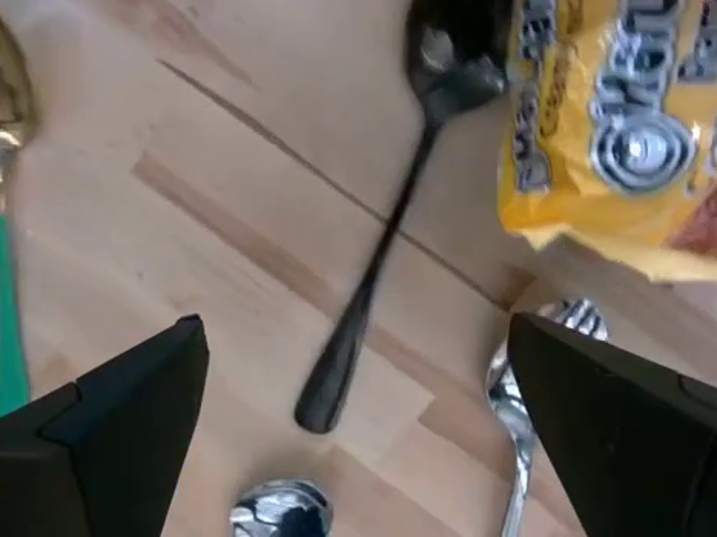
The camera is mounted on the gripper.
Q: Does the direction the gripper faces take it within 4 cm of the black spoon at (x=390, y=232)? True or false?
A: true
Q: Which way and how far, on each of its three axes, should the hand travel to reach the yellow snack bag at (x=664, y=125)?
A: right 7.3 cm, up 4.4 cm, forward 3.0 cm
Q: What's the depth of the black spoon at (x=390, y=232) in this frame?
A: 19.4 cm
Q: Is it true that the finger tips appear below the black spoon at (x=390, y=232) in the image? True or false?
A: true
